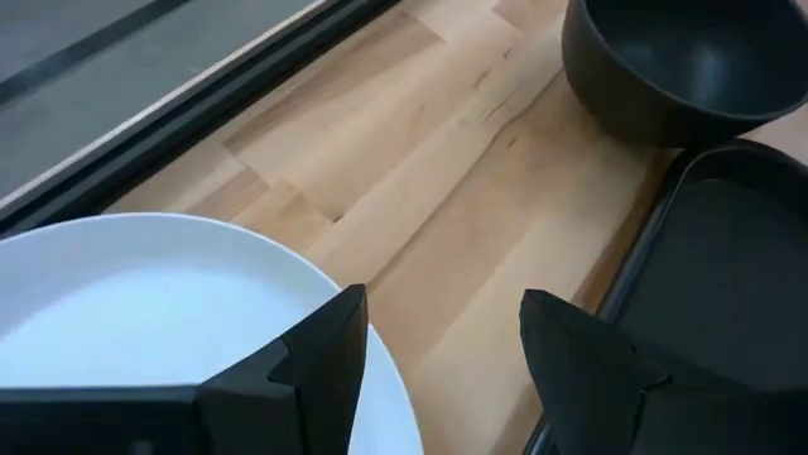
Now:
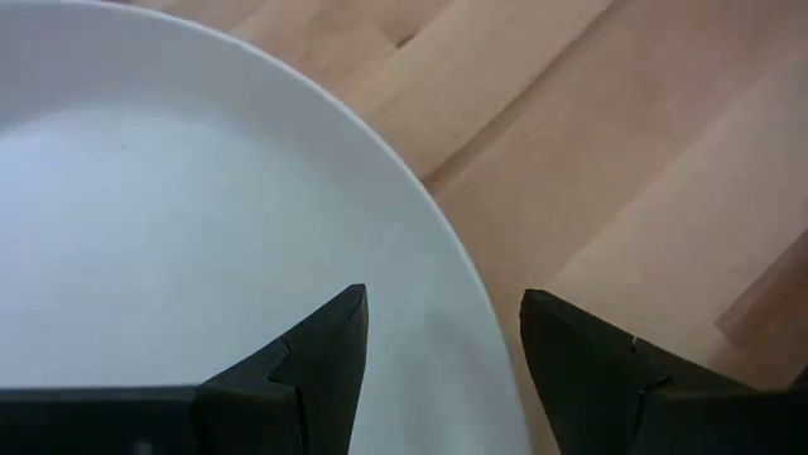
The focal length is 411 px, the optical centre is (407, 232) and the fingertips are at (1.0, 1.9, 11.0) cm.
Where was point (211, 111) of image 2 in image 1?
[212, 264]
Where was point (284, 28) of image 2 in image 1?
[264, 216]
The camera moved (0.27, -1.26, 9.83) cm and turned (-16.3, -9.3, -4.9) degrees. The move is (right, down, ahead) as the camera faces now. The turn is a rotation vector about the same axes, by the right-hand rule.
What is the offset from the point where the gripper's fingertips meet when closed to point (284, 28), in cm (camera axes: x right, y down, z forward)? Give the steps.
Match in image 1: (264, 216)
Lens distortion: small
Corrected for the turn = (264, 216) rotated by (16.3, 9.3, 4.9) degrees = (337, 88)
Shift in y = 88 - 28 = 60 px
Pixels from centre = 88 - 232 = -144 px
Depth = (focal length × move down - pixels from centre × move ahead) / shift = (411 × (-1.26) - (-144) × 9.83) / 60 = (-517.86 - (-1415.52)) / 60 = 897.66 / 60 = 15.0 cm
Right of the camera = (x - centre x) × depth / focal length = (284 - 407) × 15.0 / 411 = -4.5 cm
Down from the camera = (y - centre y) × depth / focal length = (28 - 232) × 15.0 / 411 = -7.4 cm
From the fingertips = (right, down, depth) - fingertips = (-4.5, -7.4, 15.0) - (1.0, 1.9, 11.0) = (-5.5, -9.3, 4.0) cm
Would the fingertips close on that exact spot? no
